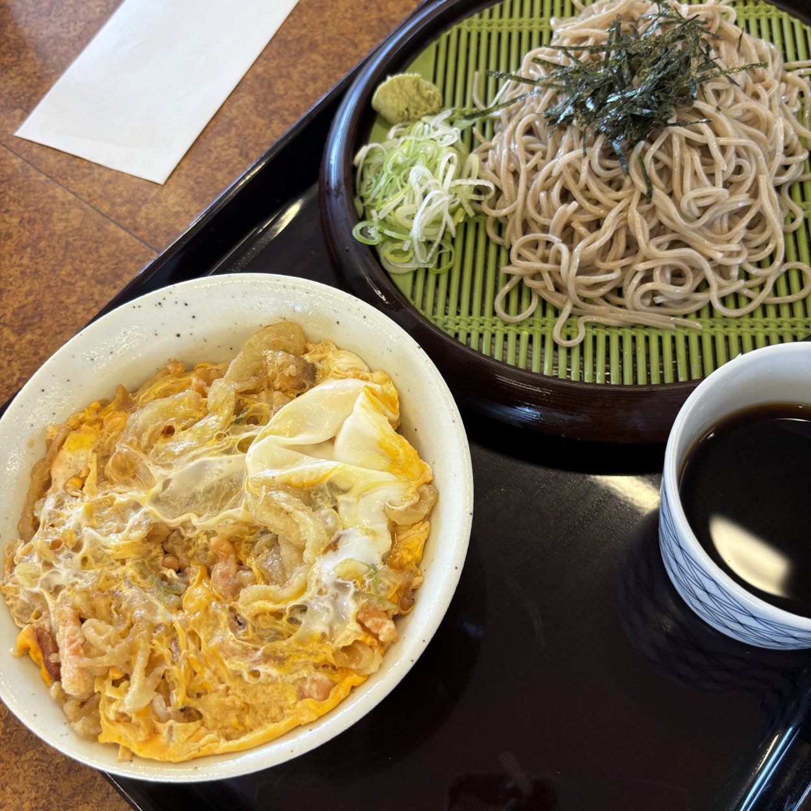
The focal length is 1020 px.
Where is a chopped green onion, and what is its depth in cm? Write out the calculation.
Position in the image: (416, 193)
Edge pixels: (395, 272), (438, 114)
Apparent span = √((438 − 395)² + (272 − 114)²) = 164 px
Physical span ≈ 5.6 cm
Depth = focal length × physical span ÷ apparent span = 1020 × 5.6 ÷ 164 = 34.8 cm
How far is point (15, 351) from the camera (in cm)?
38.2
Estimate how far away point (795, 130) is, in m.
0.35
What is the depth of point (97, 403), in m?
0.31
